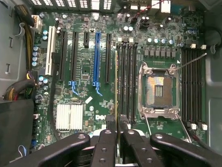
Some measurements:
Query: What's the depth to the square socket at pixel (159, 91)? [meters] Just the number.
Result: 0.294
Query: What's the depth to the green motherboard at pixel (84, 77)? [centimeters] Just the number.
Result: 28.9
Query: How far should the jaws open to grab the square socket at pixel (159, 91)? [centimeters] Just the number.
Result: 4.8
